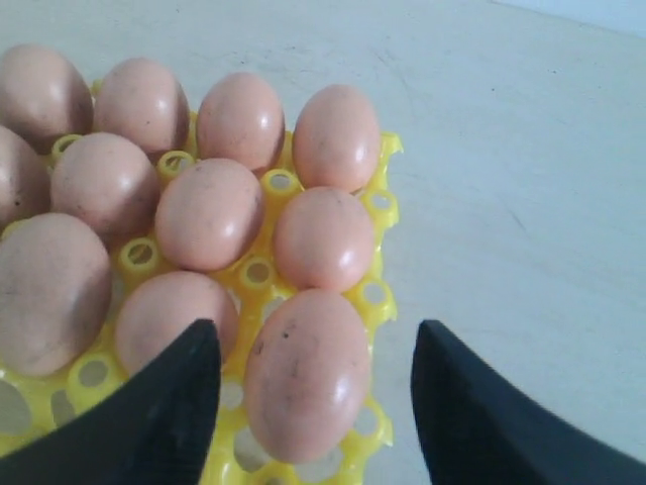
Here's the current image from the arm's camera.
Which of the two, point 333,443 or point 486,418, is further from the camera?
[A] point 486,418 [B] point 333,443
[B] point 333,443
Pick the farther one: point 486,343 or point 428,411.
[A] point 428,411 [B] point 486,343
[B] point 486,343
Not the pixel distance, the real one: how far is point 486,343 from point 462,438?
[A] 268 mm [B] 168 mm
[B] 168 mm
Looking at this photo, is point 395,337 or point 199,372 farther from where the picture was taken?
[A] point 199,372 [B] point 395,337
[B] point 395,337
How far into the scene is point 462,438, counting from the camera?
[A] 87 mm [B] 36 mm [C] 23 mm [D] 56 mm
[A] 87 mm
